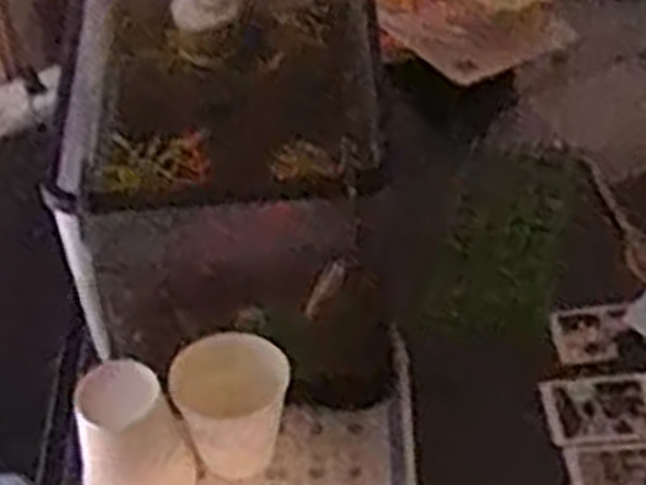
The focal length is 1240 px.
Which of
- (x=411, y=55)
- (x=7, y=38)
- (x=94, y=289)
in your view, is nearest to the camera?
(x=94, y=289)

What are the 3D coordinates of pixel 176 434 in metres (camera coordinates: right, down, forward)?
(-0.100, 0.131, 0.843)

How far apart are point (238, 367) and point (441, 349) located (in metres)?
0.185

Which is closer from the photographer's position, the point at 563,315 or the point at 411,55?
the point at 563,315

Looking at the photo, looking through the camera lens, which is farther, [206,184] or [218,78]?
[218,78]

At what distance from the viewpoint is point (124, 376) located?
2.727 feet

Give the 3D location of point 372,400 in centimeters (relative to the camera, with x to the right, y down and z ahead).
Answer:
(3.6, 11.6, 90.8)

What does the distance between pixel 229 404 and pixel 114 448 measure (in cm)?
8.3

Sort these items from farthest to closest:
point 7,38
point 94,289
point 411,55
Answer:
point 7,38, point 411,55, point 94,289

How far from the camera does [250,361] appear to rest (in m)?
0.838

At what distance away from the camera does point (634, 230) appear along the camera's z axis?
1027 mm

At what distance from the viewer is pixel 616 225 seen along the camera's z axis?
1.030 meters

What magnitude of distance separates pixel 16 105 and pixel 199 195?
1.114m

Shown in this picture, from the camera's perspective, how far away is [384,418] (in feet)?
2.942

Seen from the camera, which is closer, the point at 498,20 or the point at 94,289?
the point at 94,289

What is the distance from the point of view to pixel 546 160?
1.091m

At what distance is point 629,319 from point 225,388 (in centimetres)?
32.0

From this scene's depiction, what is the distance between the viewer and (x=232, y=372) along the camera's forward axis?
0.842m

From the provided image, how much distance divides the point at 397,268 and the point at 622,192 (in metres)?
0.240

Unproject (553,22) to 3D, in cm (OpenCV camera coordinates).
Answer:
(23.0, -22.1, 124.6)

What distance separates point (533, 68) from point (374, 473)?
0.519 metres

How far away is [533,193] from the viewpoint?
105.2 cm

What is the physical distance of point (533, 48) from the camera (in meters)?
1.231
